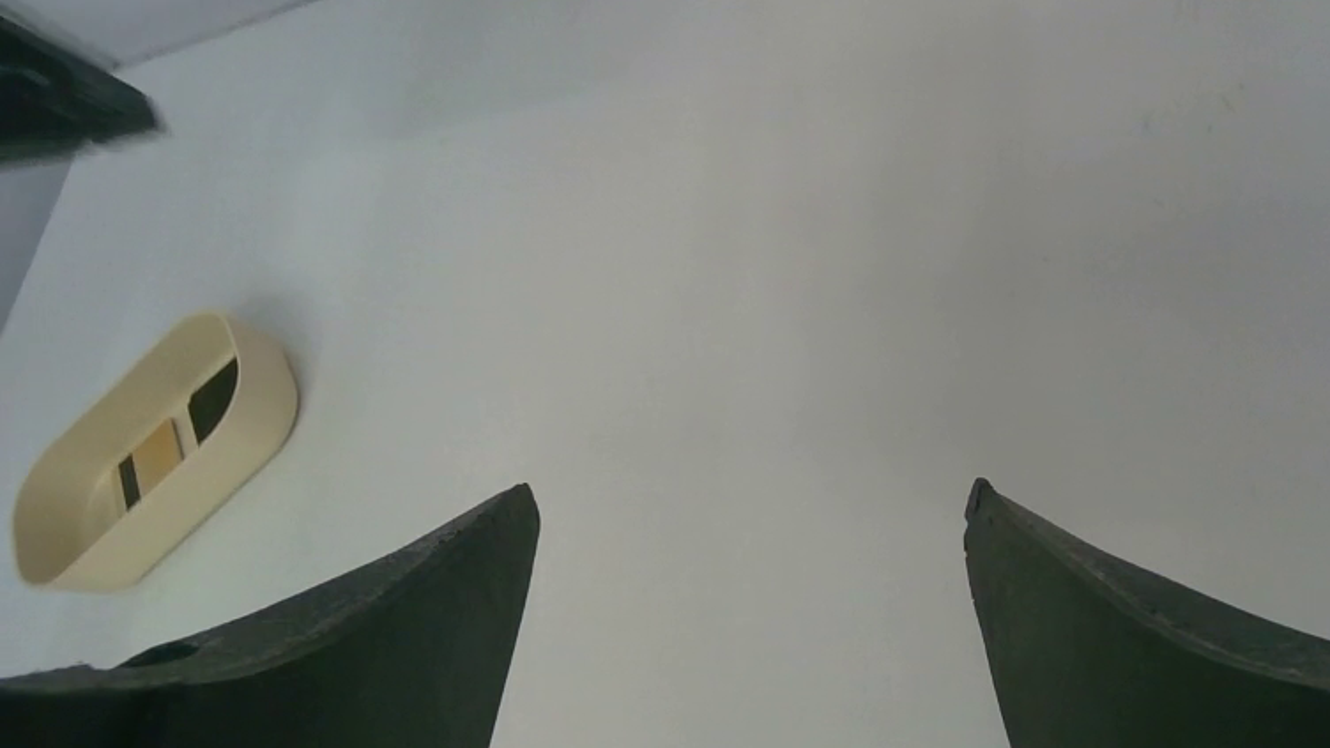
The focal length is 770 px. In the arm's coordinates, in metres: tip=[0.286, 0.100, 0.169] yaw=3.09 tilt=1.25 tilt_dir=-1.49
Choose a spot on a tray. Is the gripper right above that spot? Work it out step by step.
Tray: pixel (276, 388)
Spot straight below the gripper: (913, 593)
Error right in the picture ≈ -0.359 m
Error up in the picture ≈ 0.131 m
Picture right, in the arm's axes = (cos(yaw), sin(yaw)) = (cos(3.09), sin(3.09)) = (-0.999, 0.052)
Picture up, in the arm's axes = (-sin(yaw), cos(yaw)) = (-0.052, -0.999)
Move = error right × picture right + error up × picture up = -0.359 × (-0.999, 0.052) + 0.131 × (-0.052, -0.999) = (0.352, -0.150) m
Goal = tip + move = (0.286, 0.100) + (0.352, -0.150) = (0.638, -0.050) m
Length of the move = √(0.352² + (-0.150)²) = 0.383 m
Lined up (within 0.02 m)? 0.383 ≥ 0.02, so no
